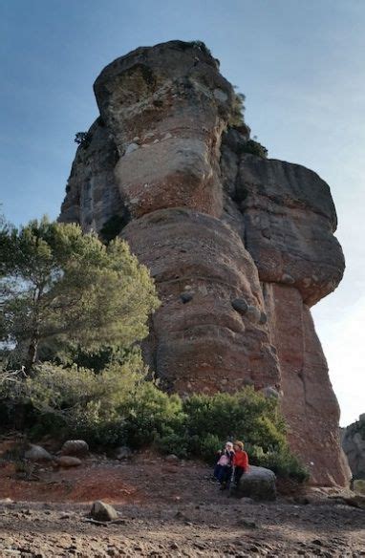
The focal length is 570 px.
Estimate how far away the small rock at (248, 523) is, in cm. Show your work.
Endpoints: (237, 521), (257, 526)
True span ≈ 26.7 cm
Apparent span = √((257 - 237)² + (526 - 521)²) = 21 px
Depth = focal length · true span / apparent span = 570 · 26.7 / 21 = 724.7 cm
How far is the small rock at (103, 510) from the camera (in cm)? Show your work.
Endpoints: (89, 513), (117, 513)
True span ≈ 33.5 cm
Apparent span = 117 - 89 = 28 px
Depth = focal length · true span / apparent span = 570 · 33.5 / 28 = 682.0 cm
